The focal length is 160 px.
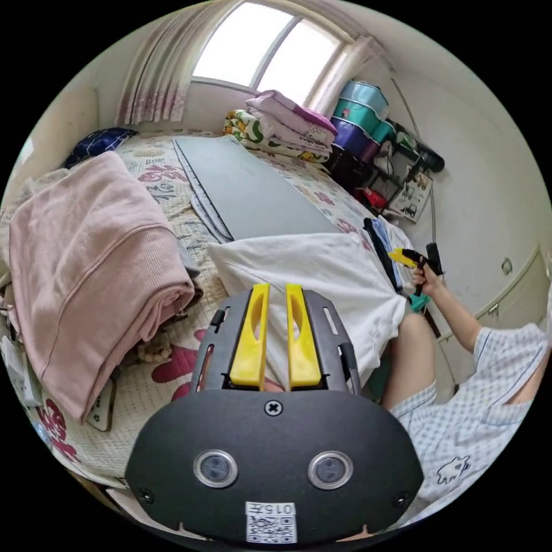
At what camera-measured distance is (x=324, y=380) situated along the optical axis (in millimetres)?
61

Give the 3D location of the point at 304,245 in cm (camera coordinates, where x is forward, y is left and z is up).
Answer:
(41.1, -7.1, 9.4)

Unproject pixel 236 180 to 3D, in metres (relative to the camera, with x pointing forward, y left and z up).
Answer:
(0.586, 0.171, 0.421)

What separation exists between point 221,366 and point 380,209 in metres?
2.560

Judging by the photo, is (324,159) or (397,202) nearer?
(324,159)

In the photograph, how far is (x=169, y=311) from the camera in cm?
20.0

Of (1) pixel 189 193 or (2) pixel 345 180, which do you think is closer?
(1) pixel 189 193

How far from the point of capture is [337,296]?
374 mm

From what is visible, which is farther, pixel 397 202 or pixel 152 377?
pixel 397 202

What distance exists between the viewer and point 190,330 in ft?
0.835

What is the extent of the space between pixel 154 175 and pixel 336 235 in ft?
2.444

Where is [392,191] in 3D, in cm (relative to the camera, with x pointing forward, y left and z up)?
(187.5, -176.9, 138.1)

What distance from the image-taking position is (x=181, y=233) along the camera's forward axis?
0.359 metres

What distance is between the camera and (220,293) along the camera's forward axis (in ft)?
1.044

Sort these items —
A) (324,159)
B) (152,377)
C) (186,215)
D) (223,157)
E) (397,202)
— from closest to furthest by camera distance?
(152,377), (186,215), (223,157), (324,159), (397,202)

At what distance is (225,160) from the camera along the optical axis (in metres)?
0.709

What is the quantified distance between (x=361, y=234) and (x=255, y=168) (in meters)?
0.703

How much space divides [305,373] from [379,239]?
0.904m

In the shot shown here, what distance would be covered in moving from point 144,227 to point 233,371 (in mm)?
197

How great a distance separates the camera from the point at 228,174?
1.981ft

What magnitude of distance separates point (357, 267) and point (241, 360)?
518 millimetres

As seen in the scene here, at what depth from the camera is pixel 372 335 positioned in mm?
334

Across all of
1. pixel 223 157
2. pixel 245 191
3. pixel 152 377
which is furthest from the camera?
pixel 223 157
